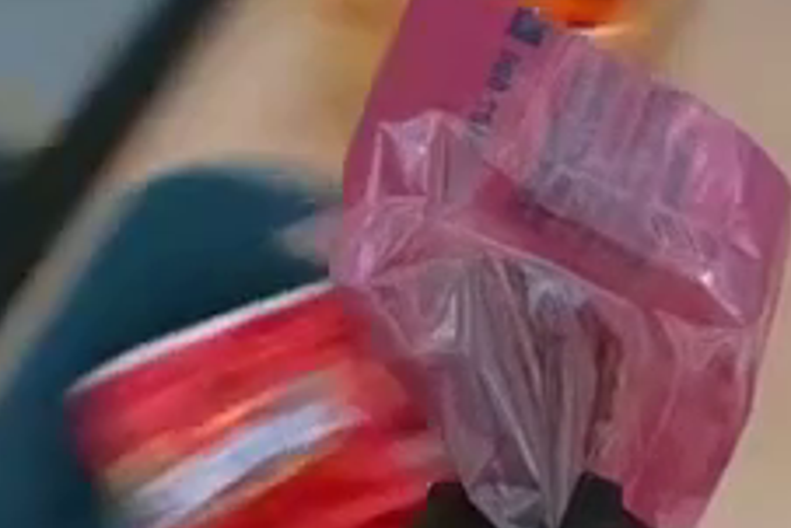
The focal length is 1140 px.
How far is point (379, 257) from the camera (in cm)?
10.8
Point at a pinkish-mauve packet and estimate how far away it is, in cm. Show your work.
Position in the image: (561, 204)
Edges: (343, 200), (755, 385)
Span in pixels = sqrt((755 - 343)**2 + (385 - 200)**2) = 452 px
True span ~ 4.3 cm
Distance = focal length * true span / span in pixels = 1140 * 4.3 / 452 = 10.8 cm
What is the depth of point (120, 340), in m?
0.353
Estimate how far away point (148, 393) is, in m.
0.327
